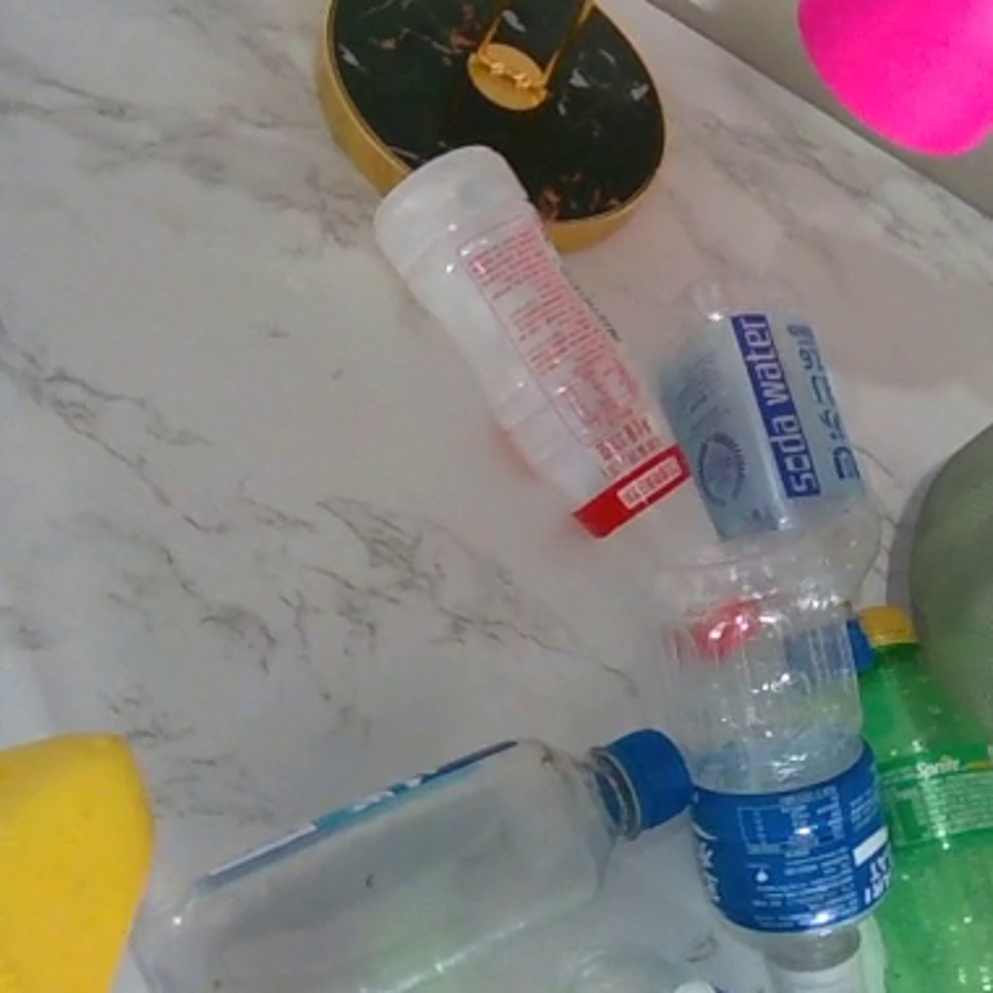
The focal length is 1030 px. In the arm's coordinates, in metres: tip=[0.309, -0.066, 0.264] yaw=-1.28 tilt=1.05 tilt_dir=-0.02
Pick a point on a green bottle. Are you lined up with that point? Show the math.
Green bottle: at (976, 965)
Going straight down, the gripper lands at: (283, 901)
Error right in the picture ≈ 0.224 m
Error up in the picture ≈ -0.012 m
Picture right, in the arm's axes = (cos(yaw), sin(yaw)) = (cos(-1.28), sin(-1.28)) = (0.287, -0.958)
Picture up, in the arm's axes = (-sin(yaw), cos(yaw)) = (0.958, 0.287)
Move = error right × picture right + error up × picture up = 0.224 × (0.287, -0.958) + (-0.012) × (0.958, 0.287) = (0.053, -0.218) m
New position = tip + move = (0.309, -0.066) + (0.053, -0.218) = (0.362, -0.284) m
Length of the move = √(0.053² + (-0.218)²) = 0.224 m
Lined up (within 0.02 m)? 0.224 ≥ 0.02, so no
